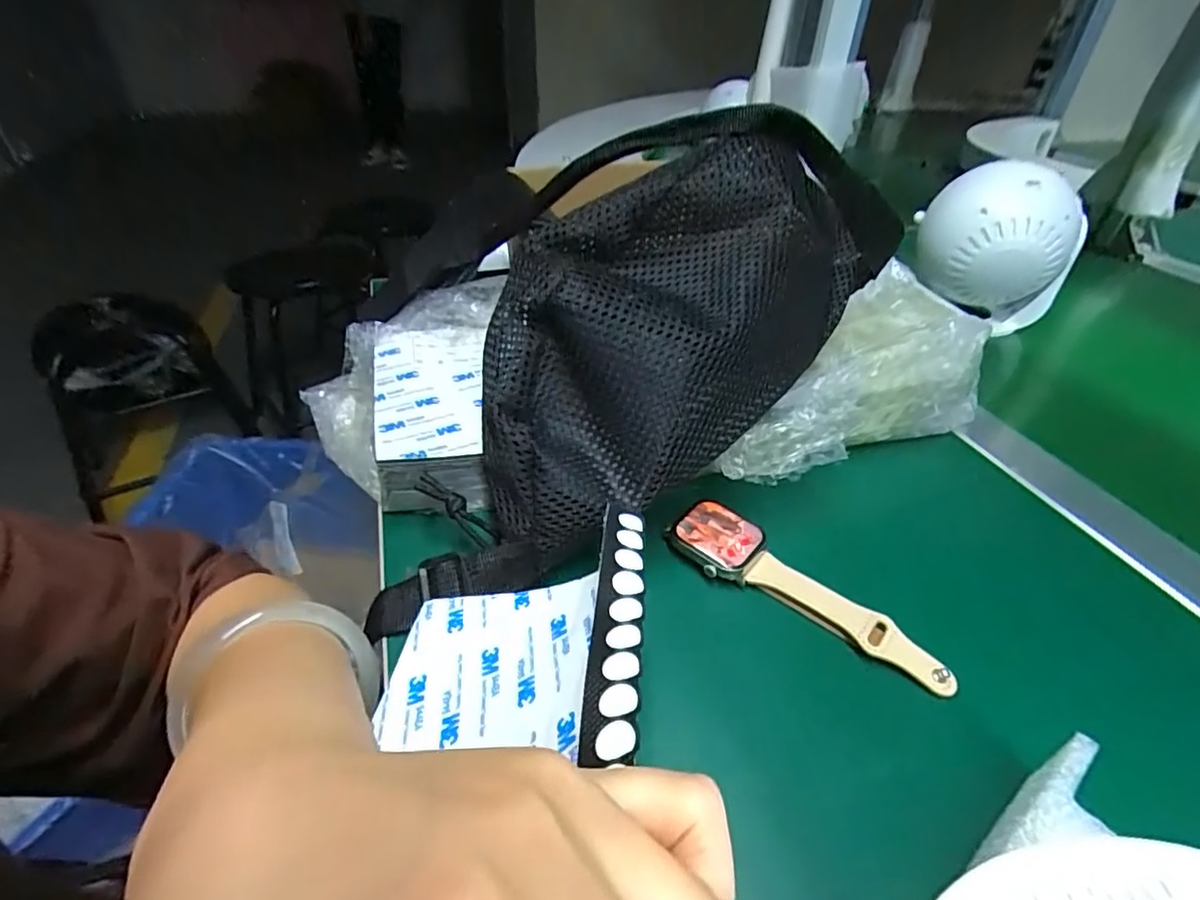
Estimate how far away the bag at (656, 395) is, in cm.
27.5
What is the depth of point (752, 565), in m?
0.25
